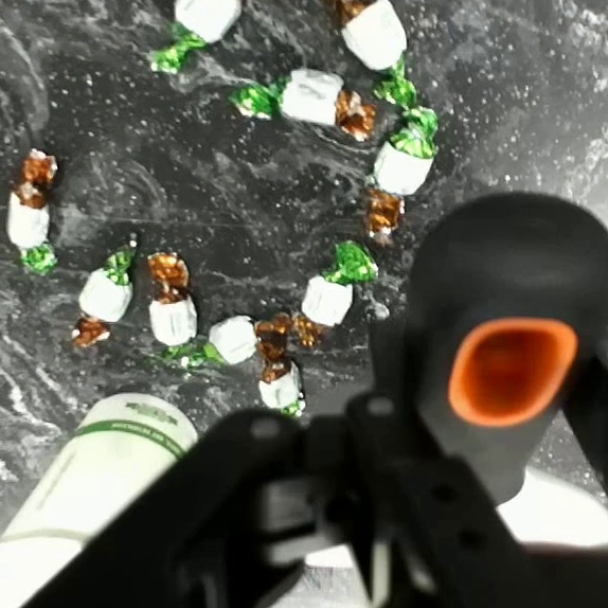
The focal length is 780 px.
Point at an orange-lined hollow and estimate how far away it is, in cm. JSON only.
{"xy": [512, 372], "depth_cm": 14.9}
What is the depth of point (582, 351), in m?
0.15
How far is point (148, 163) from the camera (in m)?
0.34
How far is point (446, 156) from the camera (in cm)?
32.8
